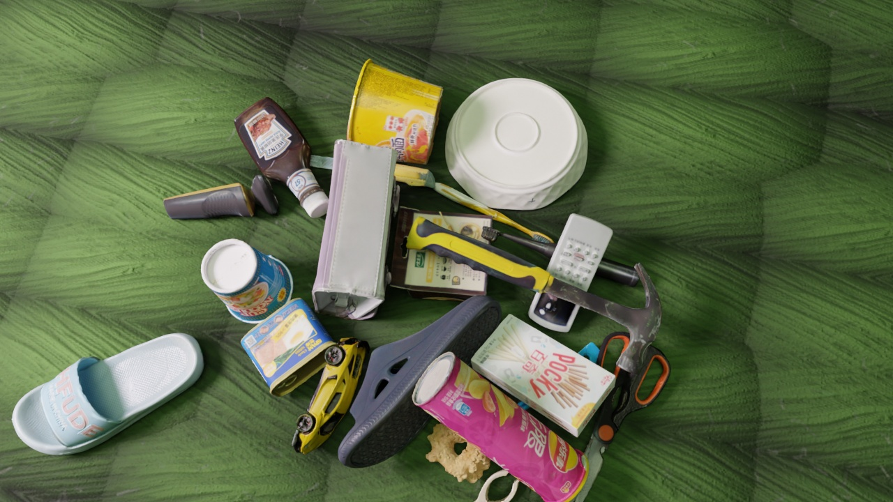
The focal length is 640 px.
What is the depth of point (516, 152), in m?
0.883
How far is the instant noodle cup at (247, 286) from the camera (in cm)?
83.3
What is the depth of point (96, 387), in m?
0.779
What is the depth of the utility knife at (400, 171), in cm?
92.4
